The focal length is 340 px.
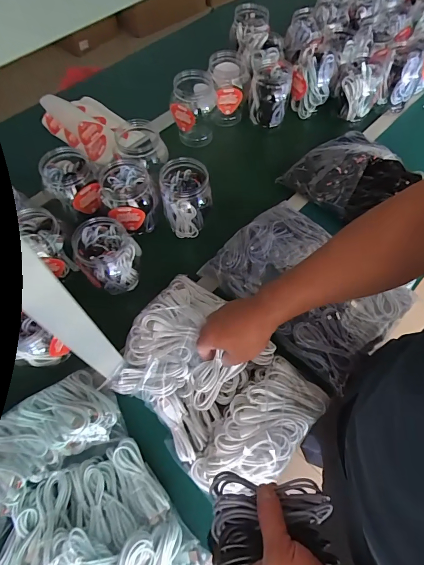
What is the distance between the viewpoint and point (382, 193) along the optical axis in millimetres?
760

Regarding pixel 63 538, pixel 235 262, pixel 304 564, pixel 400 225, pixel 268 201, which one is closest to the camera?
pixel 304 564

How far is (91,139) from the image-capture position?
839 mm

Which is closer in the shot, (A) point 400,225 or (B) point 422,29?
(A) point 400,225

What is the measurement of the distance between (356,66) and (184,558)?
1.07 metres

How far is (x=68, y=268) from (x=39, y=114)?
52.4cm

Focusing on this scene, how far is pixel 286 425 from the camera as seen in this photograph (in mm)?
521

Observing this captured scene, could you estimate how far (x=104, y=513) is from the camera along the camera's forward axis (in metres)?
0.49

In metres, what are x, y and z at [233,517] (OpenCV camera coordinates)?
(0.021, 0.230, 0.331)

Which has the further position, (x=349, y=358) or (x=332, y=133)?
(x=332, y=133)

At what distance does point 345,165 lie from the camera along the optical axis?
2.454 ft

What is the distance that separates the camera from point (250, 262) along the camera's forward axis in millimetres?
667

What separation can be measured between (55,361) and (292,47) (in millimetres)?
1010

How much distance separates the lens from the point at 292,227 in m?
0.69

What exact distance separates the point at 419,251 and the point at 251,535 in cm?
33.0

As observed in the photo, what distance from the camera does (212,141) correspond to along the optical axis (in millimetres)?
917

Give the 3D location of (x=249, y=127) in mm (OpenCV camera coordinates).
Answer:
(102, -426, 927)

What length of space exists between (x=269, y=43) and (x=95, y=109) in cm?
48.5

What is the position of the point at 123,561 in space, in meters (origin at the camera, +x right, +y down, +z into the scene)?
(-0.113, 0.355, 0.429)

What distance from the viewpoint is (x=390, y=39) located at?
0.89 m

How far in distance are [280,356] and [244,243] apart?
0.790 feet

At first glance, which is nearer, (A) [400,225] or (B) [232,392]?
(A) [400,225]

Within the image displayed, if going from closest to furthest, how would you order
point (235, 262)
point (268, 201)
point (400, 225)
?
point (400, 225) → point (235, 262) → point (268, 201)
